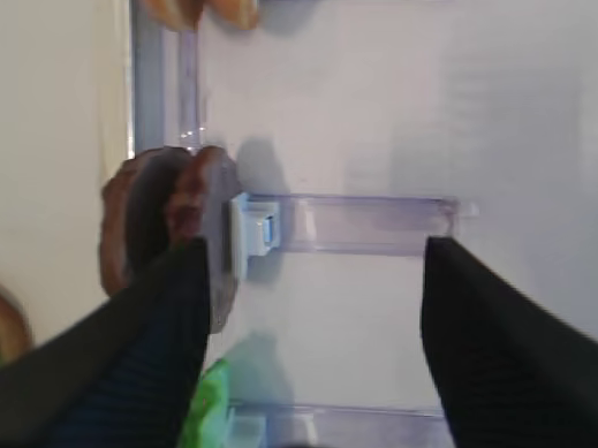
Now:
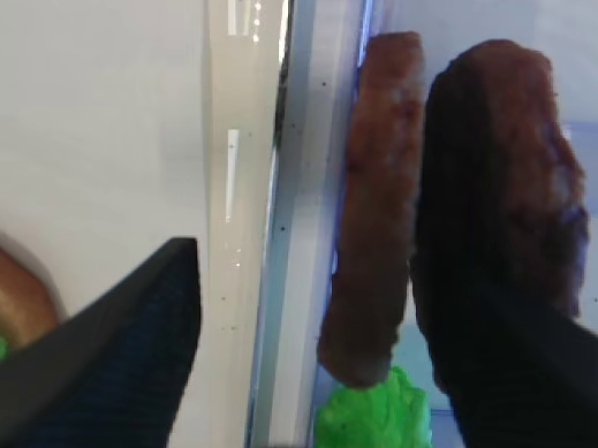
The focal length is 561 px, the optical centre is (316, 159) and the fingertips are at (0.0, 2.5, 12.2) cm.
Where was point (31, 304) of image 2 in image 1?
[10, 323]
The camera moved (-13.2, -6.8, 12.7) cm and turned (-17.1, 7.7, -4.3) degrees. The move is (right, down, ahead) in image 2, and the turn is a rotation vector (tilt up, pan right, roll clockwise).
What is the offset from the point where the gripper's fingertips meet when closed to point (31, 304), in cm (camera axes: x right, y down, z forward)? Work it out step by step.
Same point in image 1: (10, 323)
Lens distortion: small
Corrected for the turn = (10, 323) rotated by (17.1, -7.7, 4.3) degrees = (-88, 130)
Shift in y = 130 − 304 = -174 px
Pixels from centre = 130 − 159 = -29 px
Depth = (focal length × move down − pixels from centre × move ahead) ÷ shift = (561 × (-6.8) − (-29) × 12.7) ÷ (-174) = (-3814.8 − (-368.3)) ÷ (-174) = -3446.5 ÷ (-174) = 19.8 cm
Right of the camera ≈ -9.9 cm
Down from the camera ≈ 5.1 cm
From the fingertips = (right, down, depth) − fingertips = (-9.9, 5.1, 19.8) − (0.0, 2.5, 12.2) = (-9.9, 2.6, 7.6) cm
Between the fingers? no
